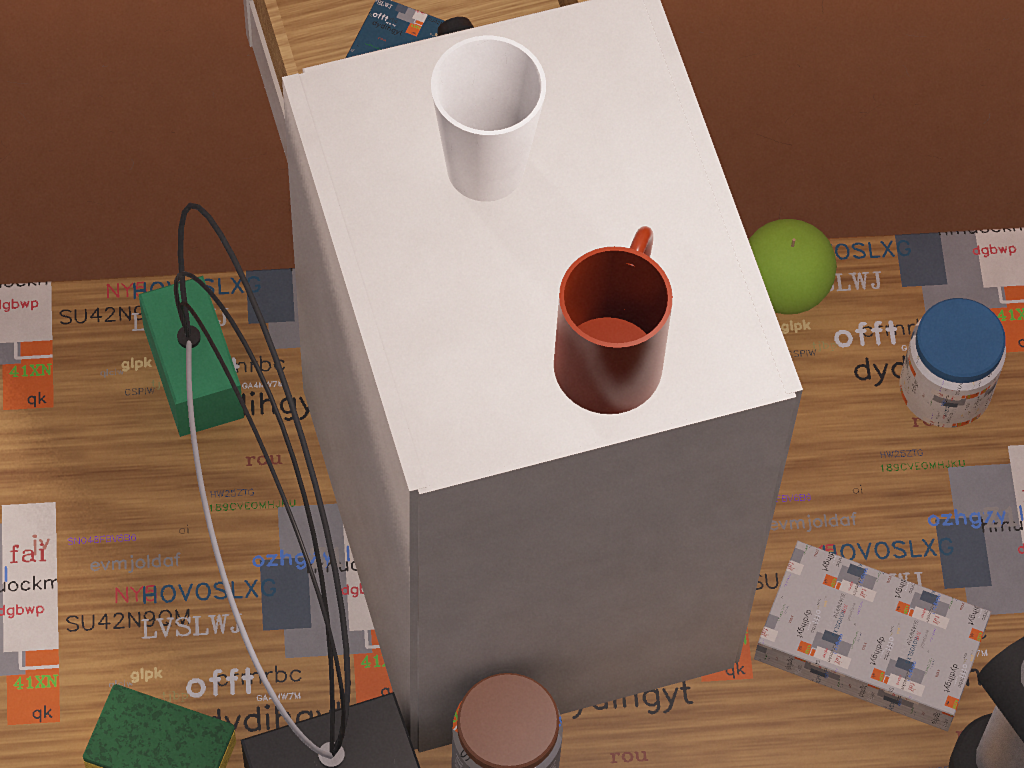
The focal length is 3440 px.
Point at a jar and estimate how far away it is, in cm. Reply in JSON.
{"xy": [953, 363], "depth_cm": 269.1}
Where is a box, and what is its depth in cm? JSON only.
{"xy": [872, 635], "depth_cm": 265.1}
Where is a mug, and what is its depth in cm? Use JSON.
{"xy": [613, 327], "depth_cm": 225.0}
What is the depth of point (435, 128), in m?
2.317
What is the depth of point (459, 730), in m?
2.497
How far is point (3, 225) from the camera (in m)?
3.123
